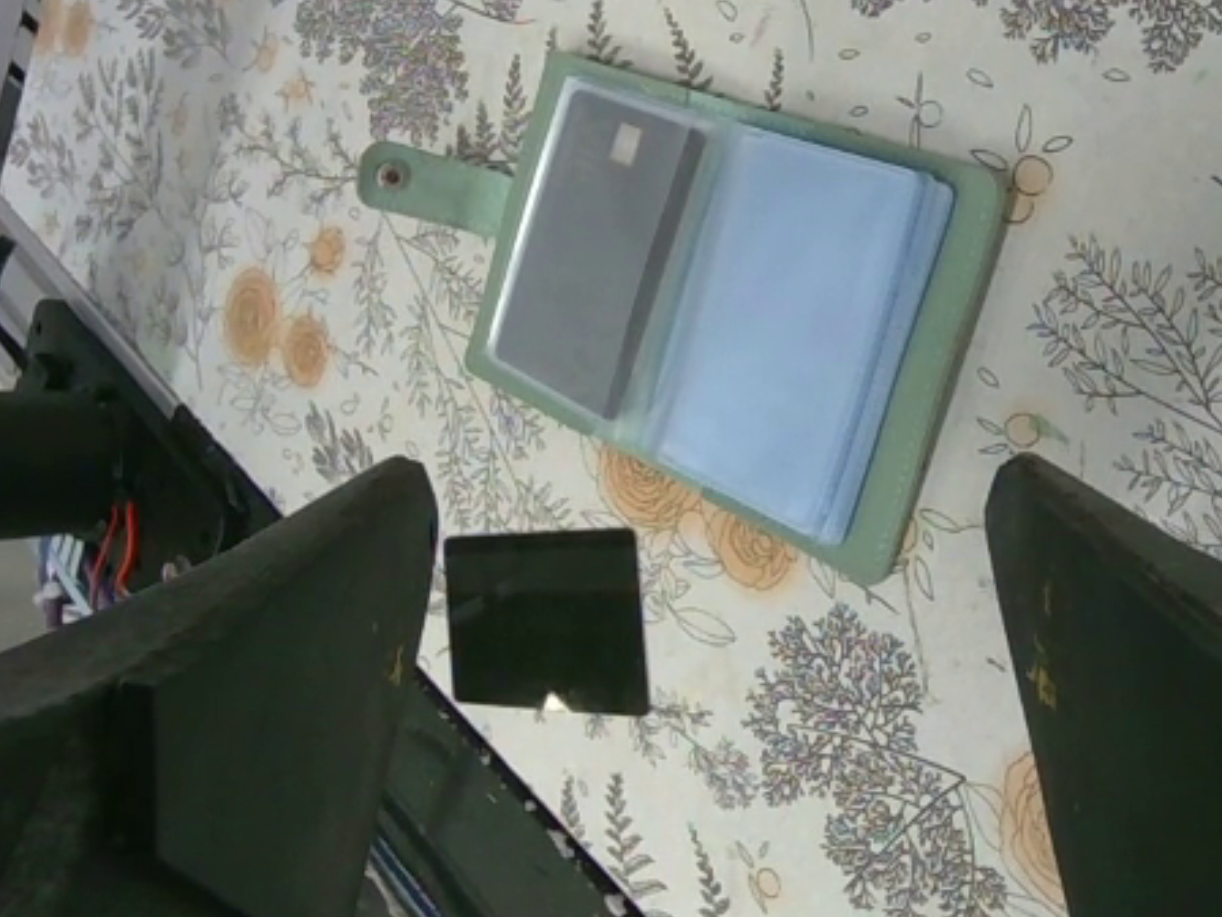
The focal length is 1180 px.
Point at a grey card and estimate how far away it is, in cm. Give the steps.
Pixel: (621, 142)
Edge pixels: (548, 389), (638, 100)
Apparent size = √((638 − 548)² + (389 − 100)²) = 303 px
Actual size ≈ 8.8 cm
Distance = focal length × actual size ÷ apparent size = 1180 × 8.8 ÷ 303 = 34.3 cm
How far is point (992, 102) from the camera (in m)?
0.28
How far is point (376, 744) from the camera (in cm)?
12.2
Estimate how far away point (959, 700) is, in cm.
27.8
